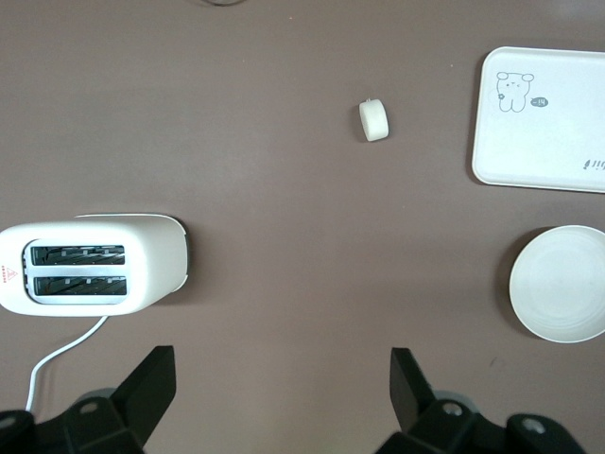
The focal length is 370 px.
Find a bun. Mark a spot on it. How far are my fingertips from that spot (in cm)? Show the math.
Where the fingertips would meet: pixel (282, 369), depth ≈ 16.4 cm
Bun: pixel (375, 121), depth ≈ 57.0 cm
Forward = object depth - fingertip depth = 57.0 - 16.4 = 40.6 cm
Right of the fingertips ≈ 12.0 cm
Down from the fingertips ≈ -23.3 cm
Distance = sqrt(forward^2 + right^2 + down^2) = sqrt(40.6^2 + 12.0^2 + (-23.3)^2) = 48.3 cm
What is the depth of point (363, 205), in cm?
62.4
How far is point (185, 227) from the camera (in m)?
0.634
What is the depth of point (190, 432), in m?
0.661
